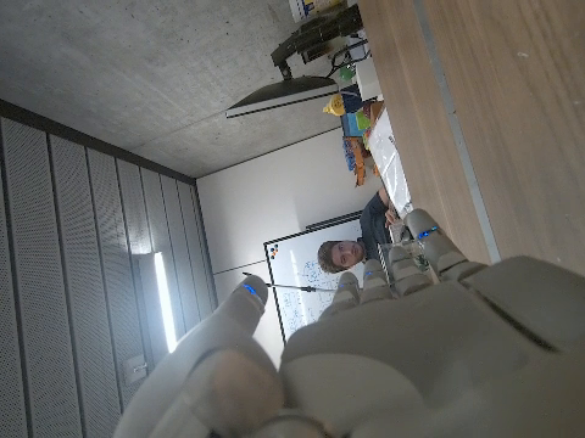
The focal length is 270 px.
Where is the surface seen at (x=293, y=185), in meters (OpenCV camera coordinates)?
(0.010, -0.275, 2.474)

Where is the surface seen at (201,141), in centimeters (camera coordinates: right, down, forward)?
(-68.7, -53.7, 210.4)

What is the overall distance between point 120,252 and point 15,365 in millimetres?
700

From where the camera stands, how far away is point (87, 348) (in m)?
1.36

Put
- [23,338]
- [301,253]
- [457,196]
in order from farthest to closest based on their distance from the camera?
1. [301,253]
2. [23,338]
3. [457,196]

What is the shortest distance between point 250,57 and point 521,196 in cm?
152.4

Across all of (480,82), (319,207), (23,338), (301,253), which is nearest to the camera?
(480,82)

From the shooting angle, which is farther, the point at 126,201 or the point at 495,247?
the point at 126,201

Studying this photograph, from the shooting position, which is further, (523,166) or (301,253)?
(301,253)

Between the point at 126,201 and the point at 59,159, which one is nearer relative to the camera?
the point at 59,159

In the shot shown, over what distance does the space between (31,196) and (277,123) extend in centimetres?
149.4

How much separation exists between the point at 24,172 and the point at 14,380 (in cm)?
85.4

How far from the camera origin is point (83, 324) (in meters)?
1.38

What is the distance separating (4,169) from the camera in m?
1.26

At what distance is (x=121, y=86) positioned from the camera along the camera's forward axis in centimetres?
142.3

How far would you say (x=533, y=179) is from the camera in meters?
0.16

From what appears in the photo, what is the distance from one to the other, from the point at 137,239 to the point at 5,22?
1.13 metres

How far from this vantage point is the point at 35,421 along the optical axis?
1106mm

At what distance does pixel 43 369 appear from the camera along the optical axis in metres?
1.18

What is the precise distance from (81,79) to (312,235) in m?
1.54

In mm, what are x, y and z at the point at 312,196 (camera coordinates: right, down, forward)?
(185, -181, 2429)

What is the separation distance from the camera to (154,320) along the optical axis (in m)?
1.73

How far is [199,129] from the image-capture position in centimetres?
194.0
